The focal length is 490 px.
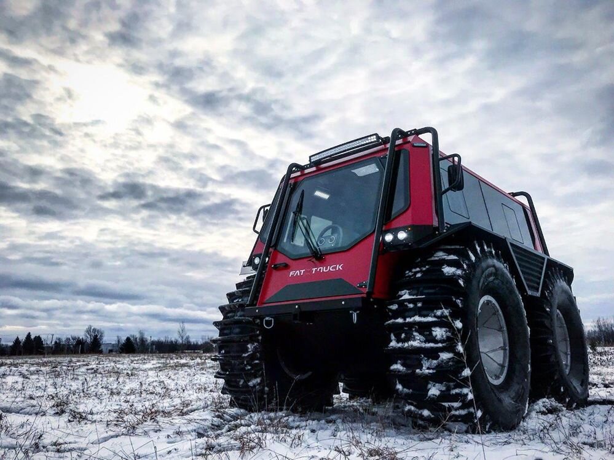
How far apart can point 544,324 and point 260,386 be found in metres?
3.81

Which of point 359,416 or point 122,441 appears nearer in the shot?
point 122,441

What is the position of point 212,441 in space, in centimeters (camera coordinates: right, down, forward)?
(-78, 174, 399)

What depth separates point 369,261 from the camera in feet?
15.4

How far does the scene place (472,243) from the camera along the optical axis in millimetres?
4928

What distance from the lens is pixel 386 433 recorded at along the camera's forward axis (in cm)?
439

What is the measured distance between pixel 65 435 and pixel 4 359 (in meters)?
28.7

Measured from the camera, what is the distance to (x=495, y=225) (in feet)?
23.3

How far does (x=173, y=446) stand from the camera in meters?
3.91

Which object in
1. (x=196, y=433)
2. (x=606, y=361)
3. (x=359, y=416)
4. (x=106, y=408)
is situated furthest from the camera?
(x=606, y=361)

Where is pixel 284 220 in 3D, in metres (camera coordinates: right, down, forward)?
(-0.28, -0.12, 5.99)

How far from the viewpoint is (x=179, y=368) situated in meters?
16.5

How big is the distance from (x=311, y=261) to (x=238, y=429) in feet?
5.92

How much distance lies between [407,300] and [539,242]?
18.1 feet

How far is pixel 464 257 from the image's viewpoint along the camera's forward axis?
15.0 ft

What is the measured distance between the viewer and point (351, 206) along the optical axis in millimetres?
5484

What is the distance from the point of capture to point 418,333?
4.08 metres

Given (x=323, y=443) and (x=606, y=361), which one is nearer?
(x=323, y=443)

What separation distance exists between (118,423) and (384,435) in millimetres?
2641

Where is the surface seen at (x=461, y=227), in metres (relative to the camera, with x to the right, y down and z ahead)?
(1.48, -0.02, 4.67)

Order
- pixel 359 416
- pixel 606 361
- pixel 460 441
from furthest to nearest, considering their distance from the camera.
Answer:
pixel 606 361 → pixel 359 416 → pixel 460 441

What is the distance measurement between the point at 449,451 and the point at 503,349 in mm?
2063
